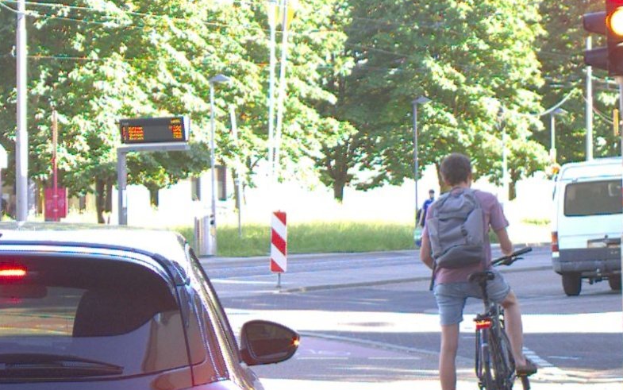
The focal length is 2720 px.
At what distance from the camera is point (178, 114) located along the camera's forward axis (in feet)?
252

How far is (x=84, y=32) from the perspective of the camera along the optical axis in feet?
249

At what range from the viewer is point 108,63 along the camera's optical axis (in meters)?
76.6

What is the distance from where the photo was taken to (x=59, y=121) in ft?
249

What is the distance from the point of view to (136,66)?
247 ft

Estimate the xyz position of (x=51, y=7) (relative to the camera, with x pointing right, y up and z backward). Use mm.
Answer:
(-7109, 5106, -74365)

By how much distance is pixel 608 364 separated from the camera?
2510 cm

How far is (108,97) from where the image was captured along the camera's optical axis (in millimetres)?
76736

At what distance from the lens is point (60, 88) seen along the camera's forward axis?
75.4 meters

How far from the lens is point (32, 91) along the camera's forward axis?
7567 centimetres
